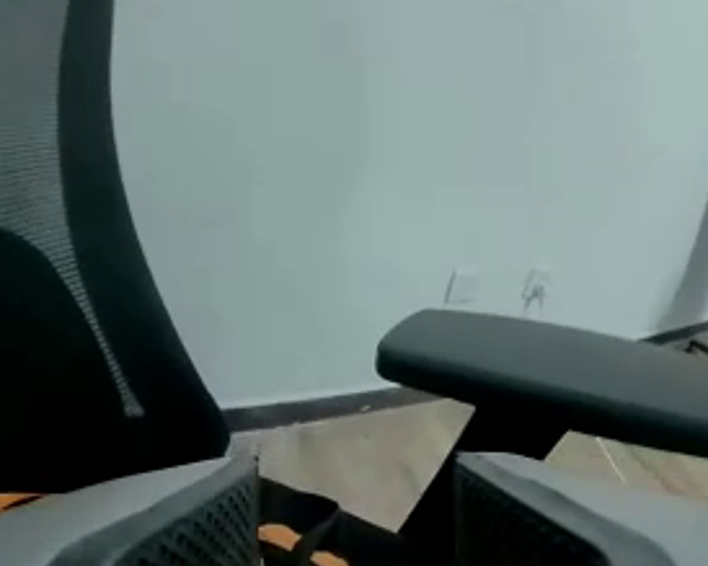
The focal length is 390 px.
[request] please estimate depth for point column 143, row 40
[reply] 48.6 centimetres
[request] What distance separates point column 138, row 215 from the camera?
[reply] 60.9 centimetres
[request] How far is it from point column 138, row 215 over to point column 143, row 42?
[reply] 27.9 centimetres
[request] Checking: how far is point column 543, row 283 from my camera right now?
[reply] 102.3 centimetres
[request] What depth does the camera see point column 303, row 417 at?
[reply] 96.1 centimetres
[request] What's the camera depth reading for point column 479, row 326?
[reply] 25.7 centimetres
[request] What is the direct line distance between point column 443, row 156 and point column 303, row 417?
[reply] 70.3 centimetres
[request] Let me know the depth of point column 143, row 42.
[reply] 48.9 centimetres
